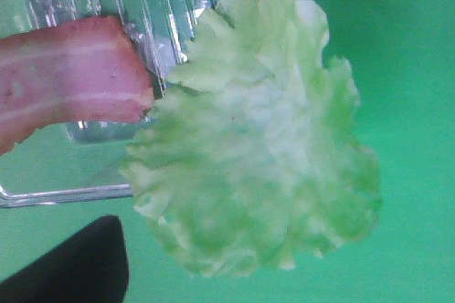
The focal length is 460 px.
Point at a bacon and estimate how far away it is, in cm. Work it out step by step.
Location: (74, 70)
Edges: (54, 27), (76, 120)
Apparent size = sqrt((76 - 54)^2 + (120 - 27)^2) = 96 px
Real size: about 4.3 cm
Distance from the camera = focal length * real size / apparent size = 460 * 4.3 / 96 = 20.6 cm
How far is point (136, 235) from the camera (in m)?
0.242
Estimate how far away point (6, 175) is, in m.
0.186
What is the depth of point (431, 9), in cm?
19.1
